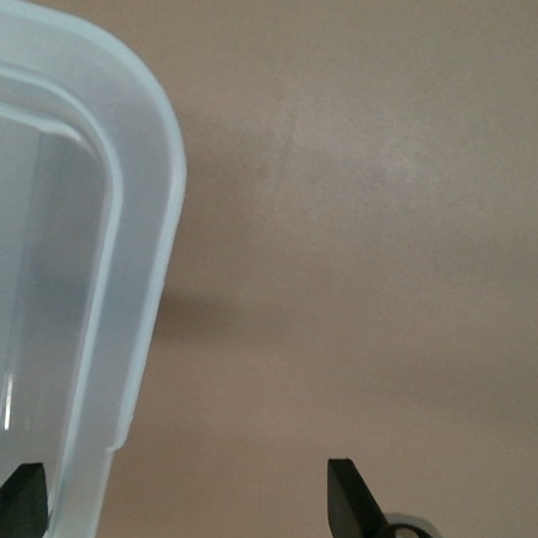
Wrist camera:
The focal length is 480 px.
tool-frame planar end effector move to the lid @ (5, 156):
Left 0.116 metres, up 0.129 metres.
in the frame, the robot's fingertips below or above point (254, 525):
Above.
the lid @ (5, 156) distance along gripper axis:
0.136 metres.
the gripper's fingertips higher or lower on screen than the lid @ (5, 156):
Lower.
